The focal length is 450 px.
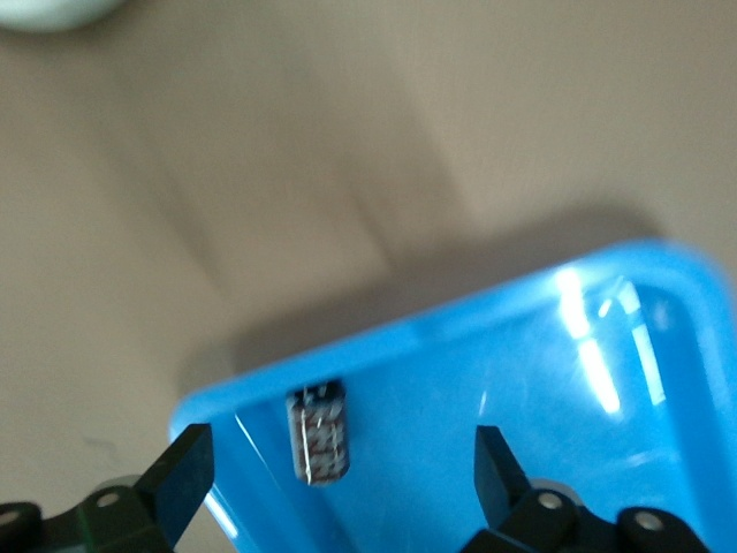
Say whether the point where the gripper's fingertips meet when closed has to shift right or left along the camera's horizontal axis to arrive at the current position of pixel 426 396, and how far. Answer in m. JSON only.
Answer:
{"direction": "right", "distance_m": 0.038}

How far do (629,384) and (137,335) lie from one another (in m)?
0.25

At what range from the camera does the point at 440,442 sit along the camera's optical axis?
236 millimetres

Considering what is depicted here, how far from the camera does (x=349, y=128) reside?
191mm

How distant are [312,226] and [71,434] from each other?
0.696ft

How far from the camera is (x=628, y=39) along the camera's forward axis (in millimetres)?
166

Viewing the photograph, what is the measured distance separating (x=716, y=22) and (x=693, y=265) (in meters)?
0.09

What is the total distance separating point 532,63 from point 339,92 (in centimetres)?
7.8

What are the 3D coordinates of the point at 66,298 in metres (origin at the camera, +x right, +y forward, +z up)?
(-0.167, 0.241, -0.010)

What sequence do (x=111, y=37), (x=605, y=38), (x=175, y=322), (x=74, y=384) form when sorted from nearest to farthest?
(x=605, y=38)
(x=111, y=37)
(x=175, y=322)
(x=74, y=384)

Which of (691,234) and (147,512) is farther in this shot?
(691,234)

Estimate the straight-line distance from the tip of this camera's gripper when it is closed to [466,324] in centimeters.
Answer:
6.7

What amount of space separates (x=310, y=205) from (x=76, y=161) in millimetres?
116

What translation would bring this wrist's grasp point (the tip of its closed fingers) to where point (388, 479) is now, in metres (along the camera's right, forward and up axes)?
(0.020, 0.086, -0.049)

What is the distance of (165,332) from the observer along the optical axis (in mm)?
240

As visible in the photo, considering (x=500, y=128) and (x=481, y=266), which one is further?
(x=481, y=266)

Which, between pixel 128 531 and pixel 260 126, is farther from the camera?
pixel 260 126

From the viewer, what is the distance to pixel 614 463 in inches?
8.93

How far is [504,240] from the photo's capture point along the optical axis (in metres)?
0.20

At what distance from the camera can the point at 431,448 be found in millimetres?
239

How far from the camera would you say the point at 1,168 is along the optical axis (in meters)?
0.22

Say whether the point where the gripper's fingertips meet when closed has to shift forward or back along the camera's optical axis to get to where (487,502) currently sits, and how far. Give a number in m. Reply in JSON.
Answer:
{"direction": "back", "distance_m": 0.031}

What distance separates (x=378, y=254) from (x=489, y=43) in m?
0.10

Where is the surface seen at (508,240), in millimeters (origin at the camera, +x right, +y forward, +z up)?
(60, 198, 18)

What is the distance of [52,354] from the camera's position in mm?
256

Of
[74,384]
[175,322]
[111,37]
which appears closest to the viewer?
[111,37]

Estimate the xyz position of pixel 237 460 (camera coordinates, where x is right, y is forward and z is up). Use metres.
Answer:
(-0.075, 0.247, -0.099)
